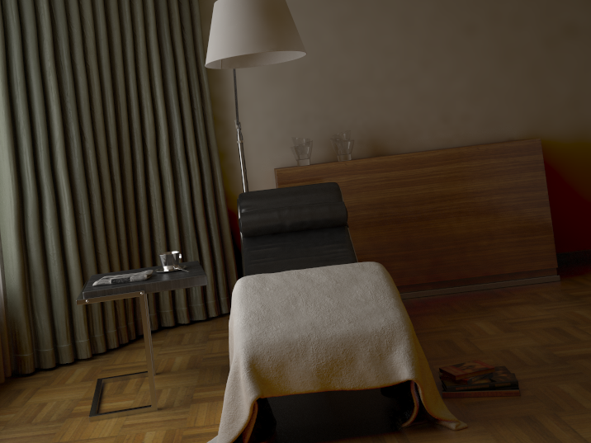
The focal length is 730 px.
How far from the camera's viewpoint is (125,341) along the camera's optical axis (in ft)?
13.9

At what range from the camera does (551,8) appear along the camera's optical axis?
5.03 m

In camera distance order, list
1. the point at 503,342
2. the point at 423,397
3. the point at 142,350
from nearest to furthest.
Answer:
the point at 423,397
the point at 503,342
the point at 142,350

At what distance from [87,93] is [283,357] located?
2.22 metres

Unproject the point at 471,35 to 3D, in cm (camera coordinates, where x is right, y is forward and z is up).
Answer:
(122, 502, 129)

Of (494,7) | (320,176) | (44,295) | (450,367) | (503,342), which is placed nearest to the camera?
(450,367)

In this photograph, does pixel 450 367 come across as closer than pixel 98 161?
Yes

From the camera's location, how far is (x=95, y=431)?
2922mm

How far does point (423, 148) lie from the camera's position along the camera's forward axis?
16.6 ft

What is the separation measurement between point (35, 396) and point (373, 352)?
5.81 feet

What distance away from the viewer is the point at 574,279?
4.76 metres

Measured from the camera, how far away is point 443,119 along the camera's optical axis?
5.06m

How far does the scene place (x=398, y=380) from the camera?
2523 mm

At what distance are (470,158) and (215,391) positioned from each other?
2293 mm

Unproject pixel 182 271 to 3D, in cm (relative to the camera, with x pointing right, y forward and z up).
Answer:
(-51, 328, -22)

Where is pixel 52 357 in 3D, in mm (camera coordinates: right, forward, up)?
(-1276, 3866, -712)

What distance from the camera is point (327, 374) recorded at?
2.53m

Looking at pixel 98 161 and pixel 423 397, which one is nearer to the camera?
pixel 423 397

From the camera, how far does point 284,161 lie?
502cm

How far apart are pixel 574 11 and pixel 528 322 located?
2.40 metres

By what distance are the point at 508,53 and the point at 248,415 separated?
11.5 ft

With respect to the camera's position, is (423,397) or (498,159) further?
(498,159)

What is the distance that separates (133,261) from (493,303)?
2103 millimetres
